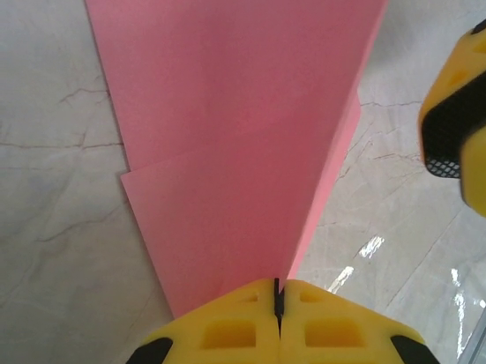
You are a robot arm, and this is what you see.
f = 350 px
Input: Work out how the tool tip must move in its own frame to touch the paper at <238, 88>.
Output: 1.2 cm left, 4.8 cm up, 3.8 cm forward
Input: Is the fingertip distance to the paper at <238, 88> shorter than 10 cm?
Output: yes
